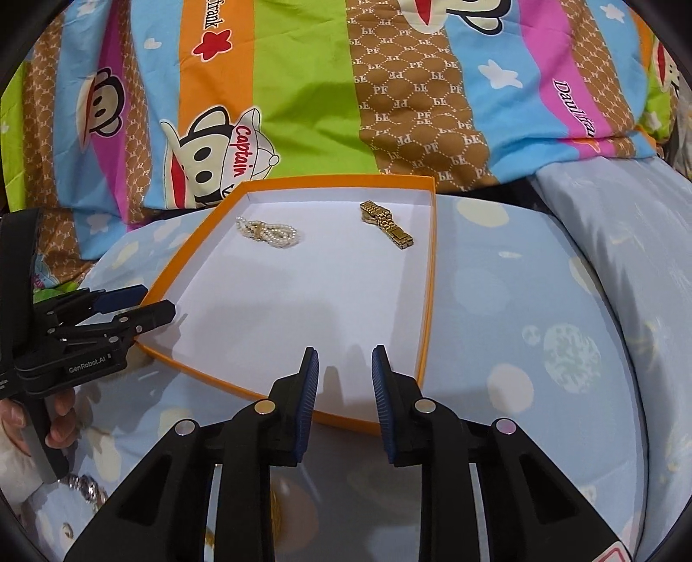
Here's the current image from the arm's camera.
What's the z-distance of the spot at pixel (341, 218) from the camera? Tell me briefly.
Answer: Maybe 24 centimeters.
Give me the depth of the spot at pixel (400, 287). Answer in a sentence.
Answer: I'd estimate 18 centimeters.
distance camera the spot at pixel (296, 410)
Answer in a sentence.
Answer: The spot at pixel (296, 410) sits about 8 centimeters away.
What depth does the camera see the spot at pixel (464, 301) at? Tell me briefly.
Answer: About 16 centimeters from the camera.
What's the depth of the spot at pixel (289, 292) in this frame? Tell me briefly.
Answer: Roughly 19 centimeters.
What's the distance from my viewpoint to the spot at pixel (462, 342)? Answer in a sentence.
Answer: I'd say 14 centimeters.
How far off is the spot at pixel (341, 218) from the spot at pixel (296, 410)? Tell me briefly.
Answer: About 19 centimeters, straight-line.
